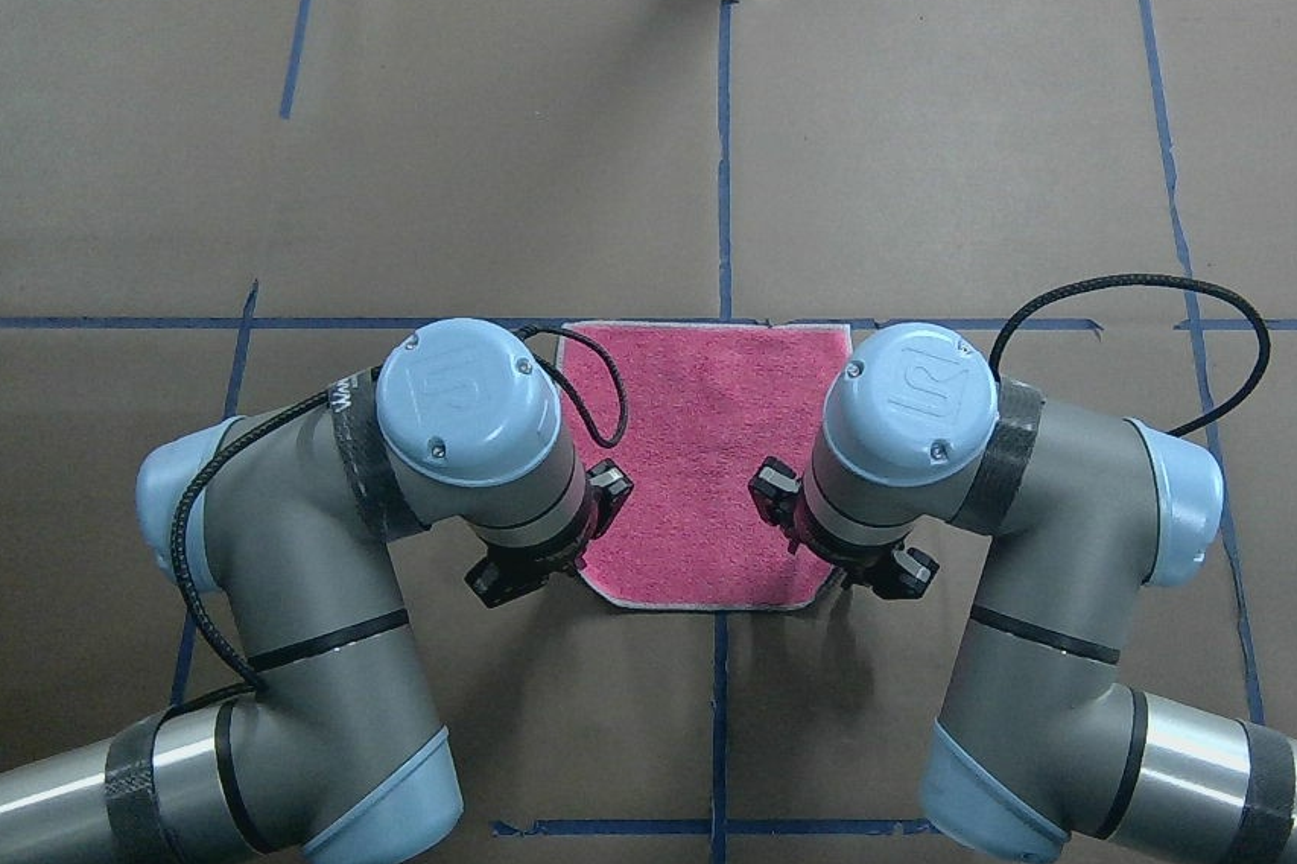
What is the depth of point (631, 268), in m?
0.918
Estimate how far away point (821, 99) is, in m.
0.981
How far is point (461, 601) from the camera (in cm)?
81.1
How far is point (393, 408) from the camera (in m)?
0.474
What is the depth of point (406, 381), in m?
0.478
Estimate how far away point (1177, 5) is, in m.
1.021
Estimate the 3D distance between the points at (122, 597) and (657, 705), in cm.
41.8
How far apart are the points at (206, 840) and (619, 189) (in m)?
0.633
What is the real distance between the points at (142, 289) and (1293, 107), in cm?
103.6
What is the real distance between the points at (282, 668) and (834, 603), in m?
0.433
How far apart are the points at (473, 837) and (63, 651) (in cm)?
34.2
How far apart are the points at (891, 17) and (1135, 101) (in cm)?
24.1
